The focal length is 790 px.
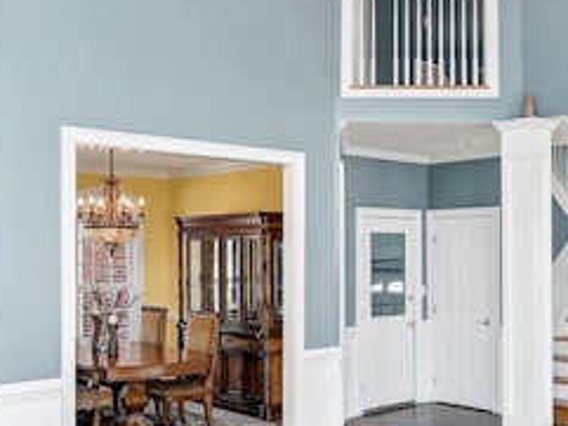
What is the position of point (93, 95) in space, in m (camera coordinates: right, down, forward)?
(-1.12, -0.69, 4.75)

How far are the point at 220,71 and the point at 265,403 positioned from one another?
3508 millimetres

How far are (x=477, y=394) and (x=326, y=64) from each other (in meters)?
3.85

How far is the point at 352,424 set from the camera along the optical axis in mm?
7140

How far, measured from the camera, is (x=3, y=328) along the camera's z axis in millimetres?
4372

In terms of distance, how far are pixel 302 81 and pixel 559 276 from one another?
12.3ft

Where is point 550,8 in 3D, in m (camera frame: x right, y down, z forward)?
(2.01, -1.54, 5.87)

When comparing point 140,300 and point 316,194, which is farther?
point 140,300

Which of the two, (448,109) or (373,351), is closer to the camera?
(448,109)

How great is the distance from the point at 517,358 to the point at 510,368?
0.10 metres

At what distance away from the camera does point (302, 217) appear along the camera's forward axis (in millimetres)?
5744

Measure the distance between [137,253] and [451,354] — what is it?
12.8 feet

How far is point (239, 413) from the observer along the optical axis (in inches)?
306

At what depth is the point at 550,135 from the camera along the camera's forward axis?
5836mm

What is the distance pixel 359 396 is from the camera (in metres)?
7.52

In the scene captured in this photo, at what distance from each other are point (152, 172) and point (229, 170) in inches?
47.6

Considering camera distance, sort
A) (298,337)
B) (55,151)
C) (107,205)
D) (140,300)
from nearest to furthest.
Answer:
1. (55,151)
2. (298,337)
3. (107,205)
4. (140,300)

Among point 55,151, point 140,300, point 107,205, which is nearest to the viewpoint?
point 55,151

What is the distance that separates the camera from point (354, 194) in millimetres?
7782

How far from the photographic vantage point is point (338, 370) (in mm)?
5897

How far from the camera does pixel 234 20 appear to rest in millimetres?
5444

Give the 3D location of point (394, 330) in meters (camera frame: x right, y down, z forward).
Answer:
(1.15, 1.21, 8.00)

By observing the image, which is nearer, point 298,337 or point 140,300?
point 298,337
